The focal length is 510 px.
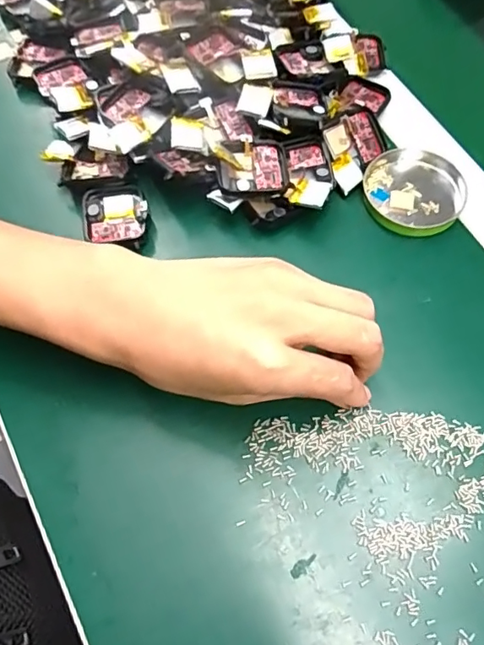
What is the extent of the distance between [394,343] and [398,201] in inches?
4.11

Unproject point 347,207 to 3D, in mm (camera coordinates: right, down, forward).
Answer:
(70, -73, 342)

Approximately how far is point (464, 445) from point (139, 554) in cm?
17.4

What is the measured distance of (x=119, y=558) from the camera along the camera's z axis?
0.239m

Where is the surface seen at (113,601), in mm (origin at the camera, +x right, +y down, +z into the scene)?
(-59, 129, 229)

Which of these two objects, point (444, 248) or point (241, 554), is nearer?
point (241, 554)

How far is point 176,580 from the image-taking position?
9.16 inches

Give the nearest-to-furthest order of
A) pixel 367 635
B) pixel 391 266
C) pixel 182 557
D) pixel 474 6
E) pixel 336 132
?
pixel 367 635 < pixel 182 557 < pixel 391 266 < pixel 336 132 < pixel 474 6

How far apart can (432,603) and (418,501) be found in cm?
4.8

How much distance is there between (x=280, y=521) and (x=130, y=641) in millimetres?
85

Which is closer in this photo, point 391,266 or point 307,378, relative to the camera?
point 307,378

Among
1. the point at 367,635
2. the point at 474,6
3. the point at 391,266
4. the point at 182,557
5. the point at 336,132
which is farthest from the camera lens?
the point at 474,6

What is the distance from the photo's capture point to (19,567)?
322 mm

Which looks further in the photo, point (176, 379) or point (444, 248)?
point (444, 248)

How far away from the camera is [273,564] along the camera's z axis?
23.3 cm

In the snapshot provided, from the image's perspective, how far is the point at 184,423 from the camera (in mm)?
273

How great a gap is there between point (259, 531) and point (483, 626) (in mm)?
114

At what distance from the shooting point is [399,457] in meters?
0.254

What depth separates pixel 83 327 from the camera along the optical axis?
0.799 ft

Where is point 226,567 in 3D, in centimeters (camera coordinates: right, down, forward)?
(-0.7, 11.8, 23.4)

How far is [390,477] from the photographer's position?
9.79 inches

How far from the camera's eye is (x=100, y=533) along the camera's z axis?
0.247 m

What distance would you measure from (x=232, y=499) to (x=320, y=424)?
0.197 feet
